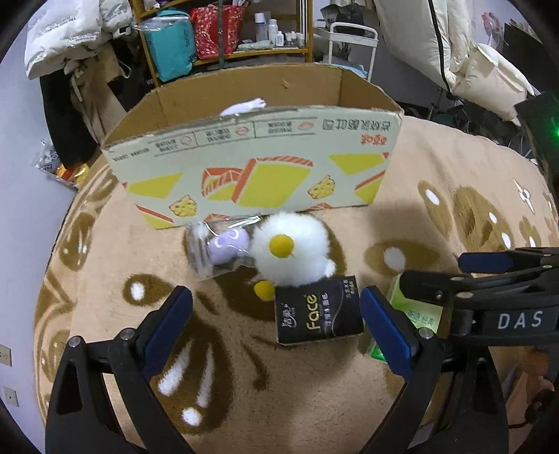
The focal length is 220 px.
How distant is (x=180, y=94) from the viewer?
21.0 centimetres

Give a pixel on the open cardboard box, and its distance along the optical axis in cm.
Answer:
(252, 168), 15.9 cm

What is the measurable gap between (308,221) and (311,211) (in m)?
0.057

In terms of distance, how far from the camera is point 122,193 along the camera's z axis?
0.249 m

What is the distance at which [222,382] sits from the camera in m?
0.138

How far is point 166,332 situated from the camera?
7.5cm

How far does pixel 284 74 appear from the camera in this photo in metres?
0.213

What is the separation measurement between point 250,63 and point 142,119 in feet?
2.719

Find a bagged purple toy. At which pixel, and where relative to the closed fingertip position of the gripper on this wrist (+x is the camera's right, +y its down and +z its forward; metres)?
(226,247), offset (-0.044, -0.018, 0.057)

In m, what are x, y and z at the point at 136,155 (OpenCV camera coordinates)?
(-0.103, -0.054, 0.128)

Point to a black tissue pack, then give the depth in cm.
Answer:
[318,310], 14.6 cm

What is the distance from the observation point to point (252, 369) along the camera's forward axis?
0.476ft

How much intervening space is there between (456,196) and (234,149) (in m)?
0.304

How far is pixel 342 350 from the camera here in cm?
14.9

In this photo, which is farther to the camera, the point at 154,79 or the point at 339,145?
the point at 154,79

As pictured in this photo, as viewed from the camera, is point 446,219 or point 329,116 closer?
point 329,116

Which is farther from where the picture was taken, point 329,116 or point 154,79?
point 154,79

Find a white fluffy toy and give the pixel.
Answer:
[290, 251]

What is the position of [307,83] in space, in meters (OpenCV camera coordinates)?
(0.039, -0.180, 0.225)

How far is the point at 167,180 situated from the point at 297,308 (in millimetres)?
141

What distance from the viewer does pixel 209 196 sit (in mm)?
178
